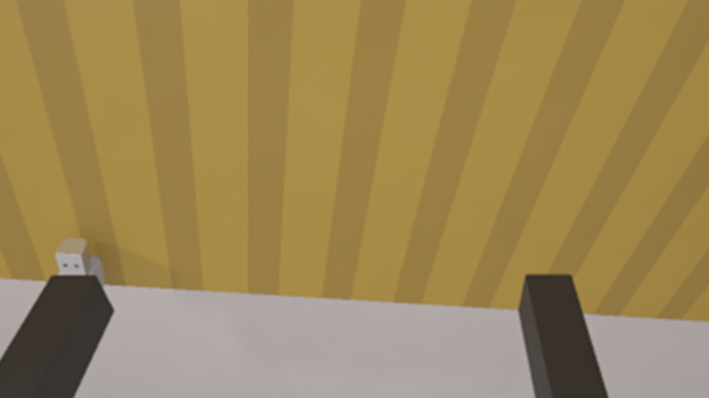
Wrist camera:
Pixel [46, 65]: still ahead of the fingertips after they advance 5 inches in the direction they face?
Answer: no
Is the plug located at [78, 259] on the gripper's right or left side? Tell me briefly.
Answer: Left, that's it.
Depth estimate for the plug located at [78, 259], please. Measure in inches. Roughly is fine. Tell me briefly.
Answer: 7 inches or so.
What's the distance to pixel [193, 166] from the camera position, in inches? Roughly is fine. Tell me briefly.
Answer: 7 inches or so.
What left-right shift would put the TCP in line with pixel [193, 166], in inches? Roughly is fine. Tell me briefly.
Answer: About 2 inches left.
On which side, left or right, of the fingers is pixel [46, 65]? Tell me briefly.
Answer: Left, judging by the image.
